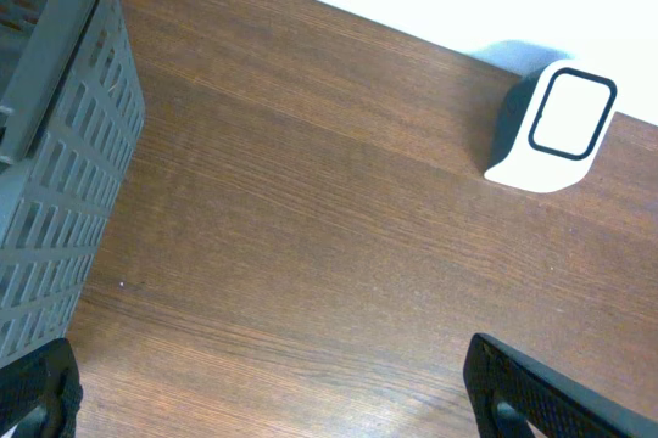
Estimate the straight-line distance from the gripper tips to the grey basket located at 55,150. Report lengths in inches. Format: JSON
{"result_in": 7.1}
